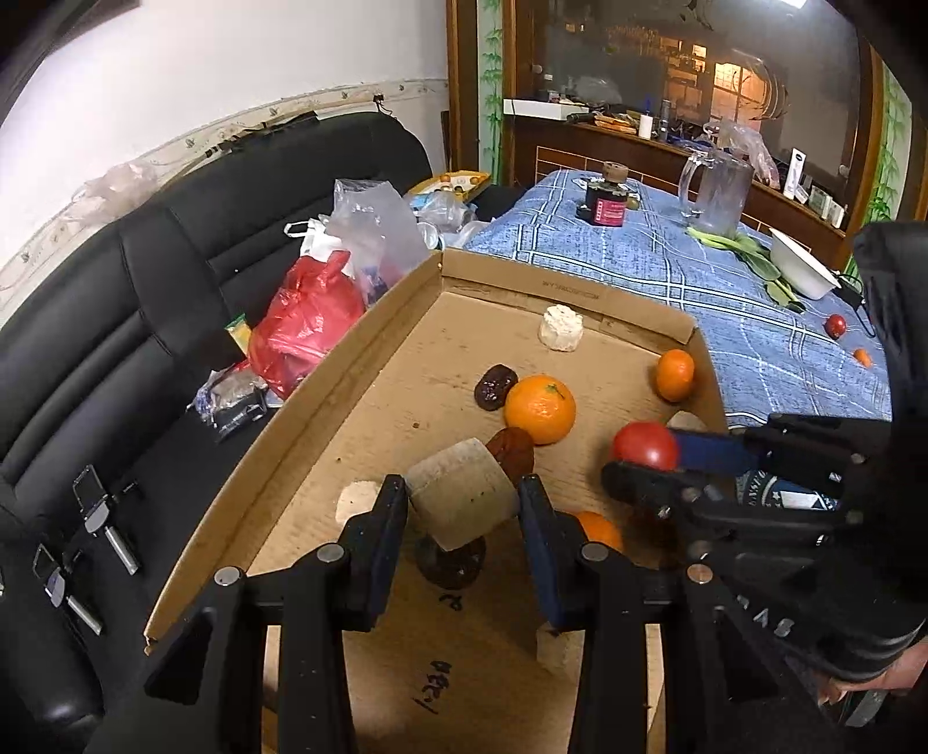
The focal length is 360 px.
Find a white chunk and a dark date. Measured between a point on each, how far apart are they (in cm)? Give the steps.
White chunk: pixel (560, 328), depth ≈ 22.4 cm
Dark date: pixel (495, 387), depth ≈ 18.7 cm
Difference in the image plane ≈ 6.1 cm
Depth difference = 22.4 − 18.7 = 3.7 cm
Straight-line distance = √(difference in the image plane² + depth difference²) = √(6.1² + 3.7²) = 7.1 cm
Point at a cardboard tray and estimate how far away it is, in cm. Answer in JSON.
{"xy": [325, 401], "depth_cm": 17.1}
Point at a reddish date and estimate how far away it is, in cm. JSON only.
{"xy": [512, 450], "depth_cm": 15.2}
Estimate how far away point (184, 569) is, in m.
0.090
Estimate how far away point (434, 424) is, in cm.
18.9
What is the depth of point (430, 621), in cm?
12.0
